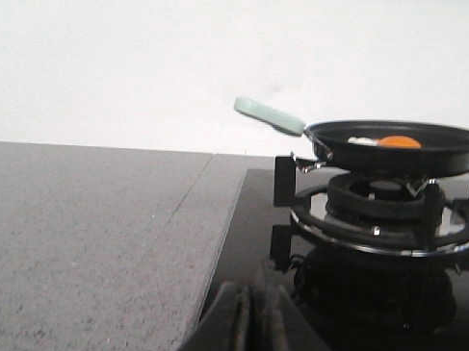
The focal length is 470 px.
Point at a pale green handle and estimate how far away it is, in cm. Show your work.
Pixel: (288, 124)
Edge pixels: (235, 103), (304, 130)
Size in pixels = √((304 − 235)² + (130 − 103)²) = 74 px
Actual size ≈ 6.4 cm
Depth = focal length × actual size ÷ size in pixels = 470 × 6.4 ÷ 74 = 40.6 cm
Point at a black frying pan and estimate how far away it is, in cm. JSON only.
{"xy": [427, 161], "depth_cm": 35.7}
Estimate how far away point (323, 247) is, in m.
0.40
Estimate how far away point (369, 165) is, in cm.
37.7
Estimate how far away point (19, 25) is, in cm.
69.0
